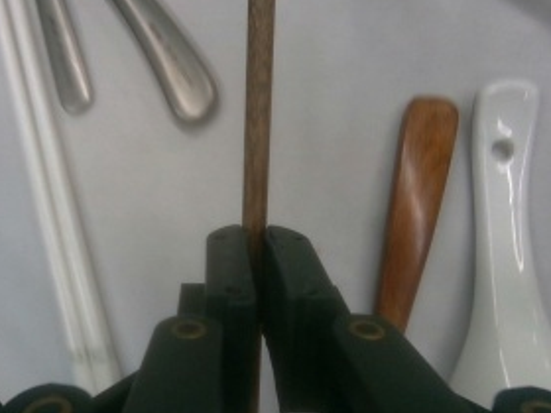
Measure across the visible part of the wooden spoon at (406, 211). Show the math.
Actual size ~ 1.4 cm
Edge pixels: (389, 209), (437, 217)
Size in the image = sqrt((437 - 389)**2 + (217 - 209)**2) = 49 px
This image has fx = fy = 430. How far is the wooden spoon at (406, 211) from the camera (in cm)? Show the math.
Distance = focal length * actual size / size in the image = 430 * 1.4 / 49 = 12.3 cm
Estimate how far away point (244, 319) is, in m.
0.072
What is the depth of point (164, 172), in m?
0.155
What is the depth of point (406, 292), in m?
0.130
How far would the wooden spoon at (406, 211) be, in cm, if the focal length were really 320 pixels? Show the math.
Distance = focal length * actual size / size in the image = 320 * 1.4 / 49 = 9.1 cm
